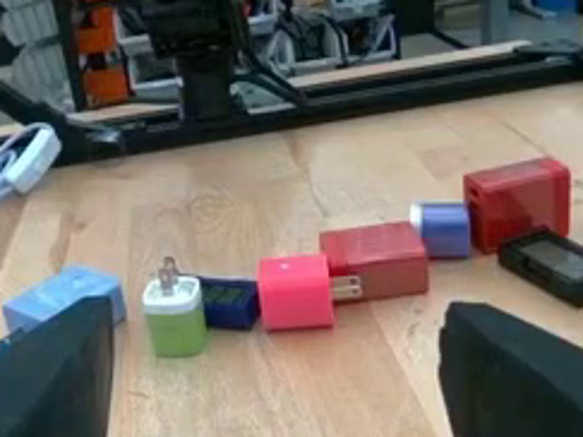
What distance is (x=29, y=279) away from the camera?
0.516 metres

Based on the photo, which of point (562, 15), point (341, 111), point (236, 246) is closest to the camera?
point (236, 246)

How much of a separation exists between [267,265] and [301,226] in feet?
0.392

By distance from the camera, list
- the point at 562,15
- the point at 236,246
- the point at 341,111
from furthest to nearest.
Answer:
the point at 562,15 → the point at 341,111 → the point at 236,246

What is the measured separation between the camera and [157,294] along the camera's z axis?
0.423 meters

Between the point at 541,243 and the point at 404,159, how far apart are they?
7.94 inches

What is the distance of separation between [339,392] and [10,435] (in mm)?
323

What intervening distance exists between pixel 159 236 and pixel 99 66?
2404 mm

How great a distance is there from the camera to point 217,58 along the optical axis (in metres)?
0.720

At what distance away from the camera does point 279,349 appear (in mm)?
415

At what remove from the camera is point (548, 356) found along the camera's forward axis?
0.087 metres

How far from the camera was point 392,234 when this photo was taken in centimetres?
46.2

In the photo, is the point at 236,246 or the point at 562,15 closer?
the point at 236,246

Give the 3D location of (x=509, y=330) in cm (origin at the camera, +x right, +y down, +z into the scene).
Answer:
(2.5, 1.3, 9.5)

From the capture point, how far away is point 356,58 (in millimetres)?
2479

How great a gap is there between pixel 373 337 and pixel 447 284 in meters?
0.068

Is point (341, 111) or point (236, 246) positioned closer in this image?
point (236, 246)

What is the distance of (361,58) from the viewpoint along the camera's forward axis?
97.82 inches

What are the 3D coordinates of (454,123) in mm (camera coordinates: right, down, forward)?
(143, -85, 711)

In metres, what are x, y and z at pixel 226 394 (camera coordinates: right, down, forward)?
(-0.033, 0.087, 0.385)

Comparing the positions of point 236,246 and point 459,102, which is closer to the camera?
point 236,246

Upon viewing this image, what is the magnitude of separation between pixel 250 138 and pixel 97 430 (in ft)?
2.162

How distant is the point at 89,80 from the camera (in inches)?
110.84
